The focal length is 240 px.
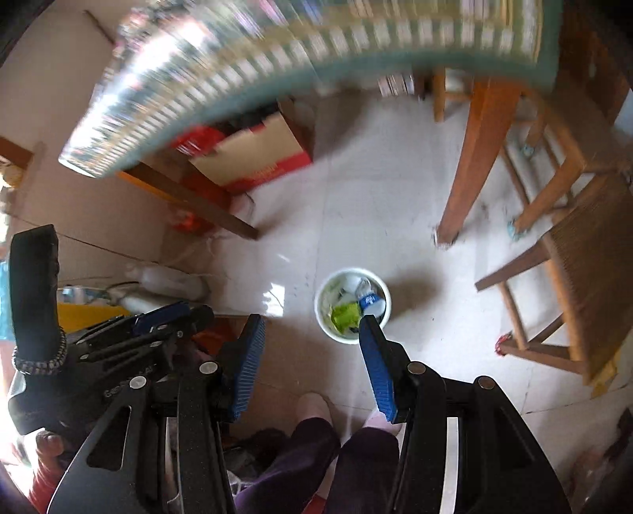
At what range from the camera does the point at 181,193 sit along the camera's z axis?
0.53m

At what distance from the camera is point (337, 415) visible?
646 millimetres

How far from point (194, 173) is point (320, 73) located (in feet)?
2.97

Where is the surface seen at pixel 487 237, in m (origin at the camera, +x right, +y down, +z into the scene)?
(0.543, -0.075, 0.599)

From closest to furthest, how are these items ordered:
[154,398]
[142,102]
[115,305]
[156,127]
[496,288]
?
[154,398] → [142,102] → [156,127] → [115,305] → [496,288]

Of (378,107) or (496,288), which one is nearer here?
(496,288)

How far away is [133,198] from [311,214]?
29.28 inches

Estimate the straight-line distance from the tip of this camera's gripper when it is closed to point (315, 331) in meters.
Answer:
0.62

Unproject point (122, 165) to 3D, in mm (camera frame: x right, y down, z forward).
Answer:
(-335, -172, 314)

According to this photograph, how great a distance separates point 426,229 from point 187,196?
0.68 m

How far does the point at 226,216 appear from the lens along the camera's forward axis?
2.250 feet

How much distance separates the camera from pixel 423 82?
675mm

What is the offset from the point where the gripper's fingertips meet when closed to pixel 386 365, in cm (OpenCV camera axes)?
(2.8, 0.4, -4.5)

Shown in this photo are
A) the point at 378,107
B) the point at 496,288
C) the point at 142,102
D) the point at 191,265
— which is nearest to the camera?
the point at 142,102

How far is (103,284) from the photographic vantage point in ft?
2.17

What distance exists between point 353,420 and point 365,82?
125.8 cm

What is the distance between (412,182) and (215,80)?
69.3 centimetres

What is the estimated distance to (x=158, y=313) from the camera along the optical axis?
171 millimetres

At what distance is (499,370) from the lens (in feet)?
1.67

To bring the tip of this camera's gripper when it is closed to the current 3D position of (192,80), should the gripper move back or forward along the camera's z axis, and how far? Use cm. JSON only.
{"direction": "forward", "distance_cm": 3.4}

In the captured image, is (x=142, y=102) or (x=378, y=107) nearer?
(x=142, y=102)

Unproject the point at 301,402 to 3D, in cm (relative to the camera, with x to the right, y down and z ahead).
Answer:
(-2.7, 43.6, 66.3)

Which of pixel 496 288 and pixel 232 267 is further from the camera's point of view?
pixel 232 267

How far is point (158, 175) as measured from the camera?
0.46 metres

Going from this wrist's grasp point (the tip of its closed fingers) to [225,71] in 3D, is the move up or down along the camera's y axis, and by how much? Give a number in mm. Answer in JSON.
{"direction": "up", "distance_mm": 205}

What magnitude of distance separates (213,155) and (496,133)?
734mm

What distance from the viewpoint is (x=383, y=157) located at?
75.9 cm
